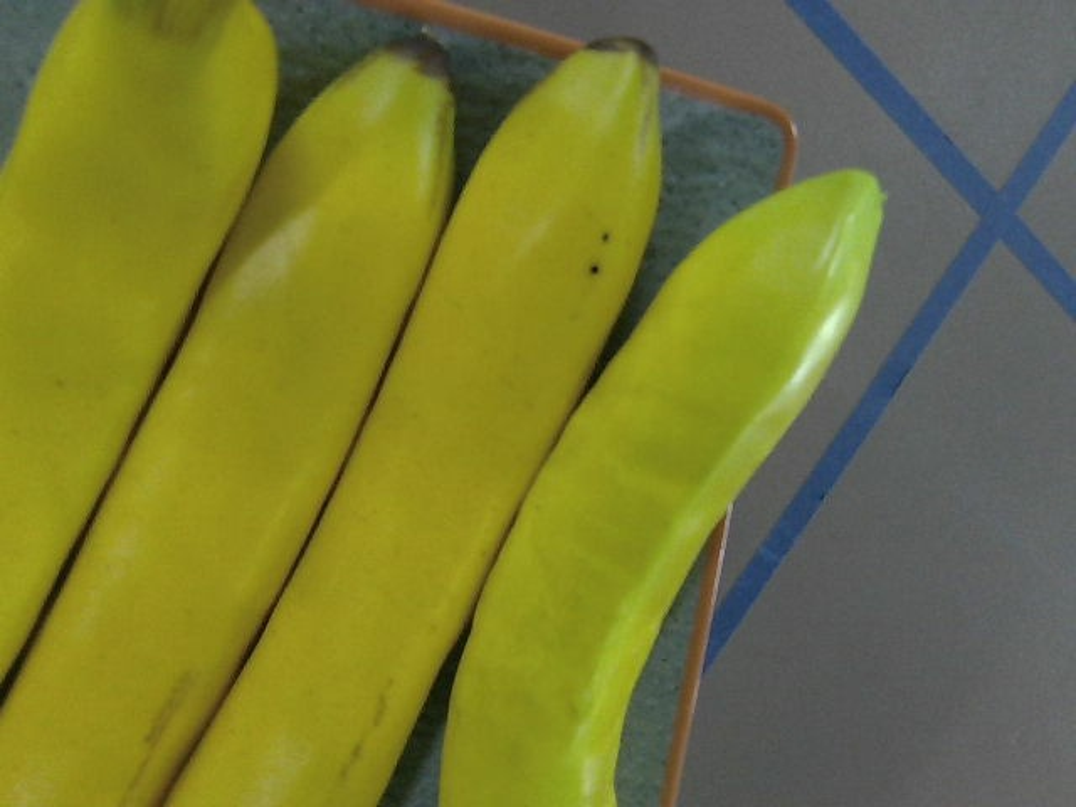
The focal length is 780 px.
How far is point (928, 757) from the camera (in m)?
0.290
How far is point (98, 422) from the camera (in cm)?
13.4
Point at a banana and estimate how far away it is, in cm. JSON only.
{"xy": [199, 530], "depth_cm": 14.0}
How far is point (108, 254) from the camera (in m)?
0.126
